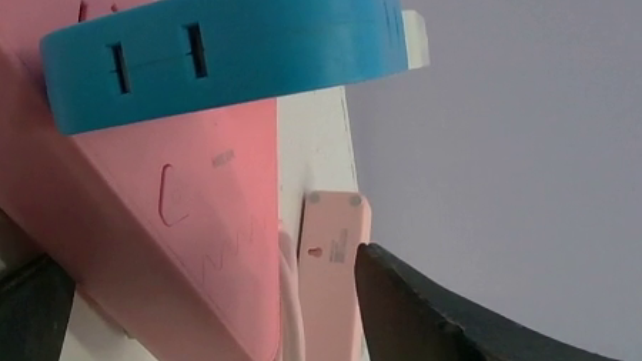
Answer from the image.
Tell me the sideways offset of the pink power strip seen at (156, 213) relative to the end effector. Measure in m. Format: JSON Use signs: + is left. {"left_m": 0.011}
